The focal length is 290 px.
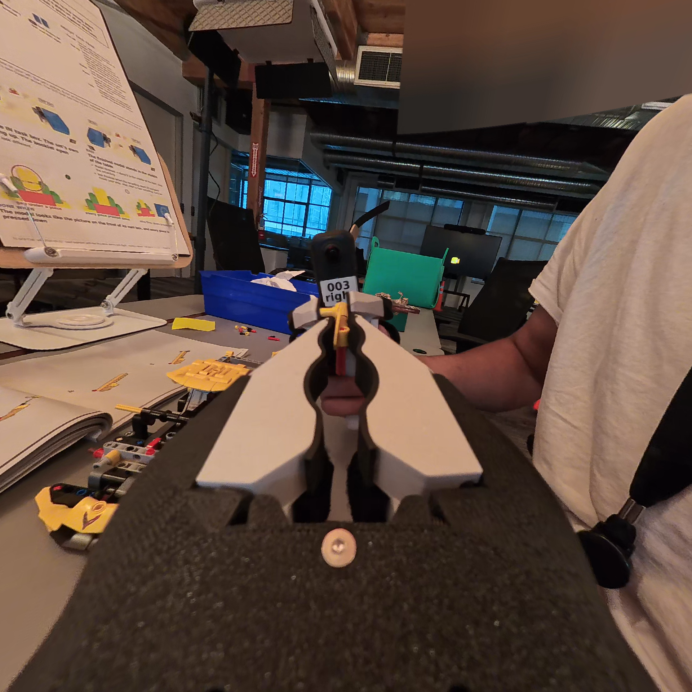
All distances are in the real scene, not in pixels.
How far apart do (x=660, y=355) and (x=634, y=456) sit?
3.03 inches

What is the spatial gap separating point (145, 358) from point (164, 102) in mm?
5308

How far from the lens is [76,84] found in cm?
44.0

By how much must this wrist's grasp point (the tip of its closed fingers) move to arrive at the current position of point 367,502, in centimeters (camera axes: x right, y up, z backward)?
(1.7, -14.1, -8.2)

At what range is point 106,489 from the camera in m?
0.188

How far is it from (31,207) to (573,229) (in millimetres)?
653

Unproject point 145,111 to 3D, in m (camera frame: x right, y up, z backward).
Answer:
(-2.613, 3.050, -3.783)

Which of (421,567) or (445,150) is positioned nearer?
(421,567)

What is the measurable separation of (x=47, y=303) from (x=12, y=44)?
93.86 inches

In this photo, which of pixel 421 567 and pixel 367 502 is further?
pixel 367 502

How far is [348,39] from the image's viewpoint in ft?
10.297

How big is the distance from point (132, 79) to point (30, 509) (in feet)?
17.286

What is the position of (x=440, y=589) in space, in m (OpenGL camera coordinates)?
(0.015, -0.038, -0.045)

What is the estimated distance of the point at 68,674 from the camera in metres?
0.038

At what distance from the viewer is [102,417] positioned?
260mm

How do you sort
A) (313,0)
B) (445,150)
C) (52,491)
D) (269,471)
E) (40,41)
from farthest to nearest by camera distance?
(445,150)
(313,0)
(40,41)
(52,491)
(269,471)

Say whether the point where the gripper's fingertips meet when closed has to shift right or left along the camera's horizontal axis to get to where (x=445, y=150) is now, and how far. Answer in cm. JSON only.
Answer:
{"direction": "right", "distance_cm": 167.4}

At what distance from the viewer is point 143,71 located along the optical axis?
11.844ft

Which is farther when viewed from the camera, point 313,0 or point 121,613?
point 313,0

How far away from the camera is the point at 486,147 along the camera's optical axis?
4685 mm

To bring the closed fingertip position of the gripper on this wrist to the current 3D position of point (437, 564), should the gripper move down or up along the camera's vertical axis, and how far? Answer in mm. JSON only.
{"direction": "down", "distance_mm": 50}

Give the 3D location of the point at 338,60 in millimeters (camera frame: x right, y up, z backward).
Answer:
(-75, 3049, -3103)

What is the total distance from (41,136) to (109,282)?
12.988ft

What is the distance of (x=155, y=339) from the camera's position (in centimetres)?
50.2

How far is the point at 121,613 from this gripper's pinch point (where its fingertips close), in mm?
127

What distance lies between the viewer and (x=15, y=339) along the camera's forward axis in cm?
41.0

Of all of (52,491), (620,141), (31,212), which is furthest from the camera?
(620,141)
